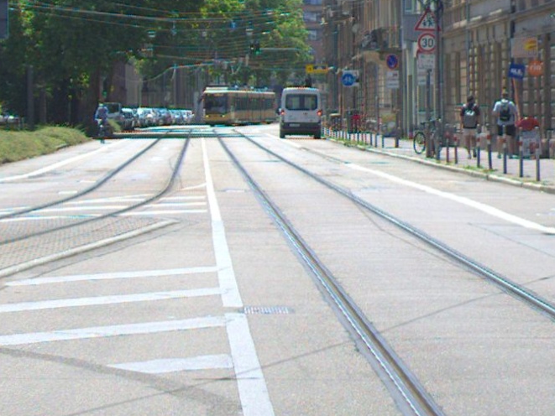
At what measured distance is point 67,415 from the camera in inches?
548

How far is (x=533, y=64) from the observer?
3074 inches

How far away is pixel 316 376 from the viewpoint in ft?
52.6

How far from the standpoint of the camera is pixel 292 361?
55.5ft

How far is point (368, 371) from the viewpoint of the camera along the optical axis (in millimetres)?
16329

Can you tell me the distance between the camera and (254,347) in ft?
58.7

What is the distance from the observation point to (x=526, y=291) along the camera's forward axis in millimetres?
23032
